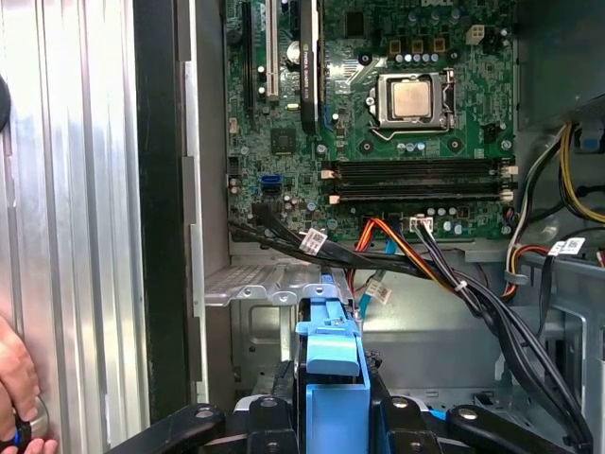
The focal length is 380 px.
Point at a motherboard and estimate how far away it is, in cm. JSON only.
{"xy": [371, 108], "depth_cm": 31.8}
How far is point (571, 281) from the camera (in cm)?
24.7
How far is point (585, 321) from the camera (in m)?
0.235
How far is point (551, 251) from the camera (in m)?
0.262
